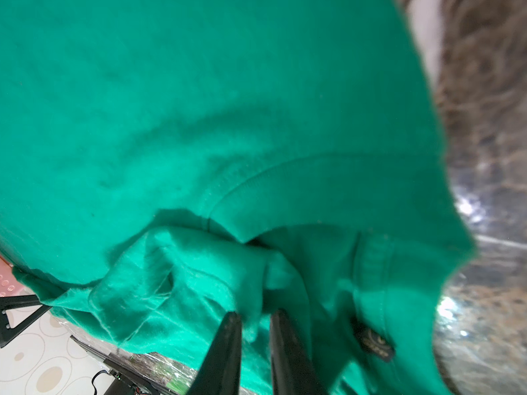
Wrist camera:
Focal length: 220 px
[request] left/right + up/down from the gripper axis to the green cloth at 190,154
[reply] Left 2.3 cm and up 6.5 cm
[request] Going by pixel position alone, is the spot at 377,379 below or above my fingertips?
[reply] Below
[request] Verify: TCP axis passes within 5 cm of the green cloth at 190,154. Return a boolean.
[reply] False
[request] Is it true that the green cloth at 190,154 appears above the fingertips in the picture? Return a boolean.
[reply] True
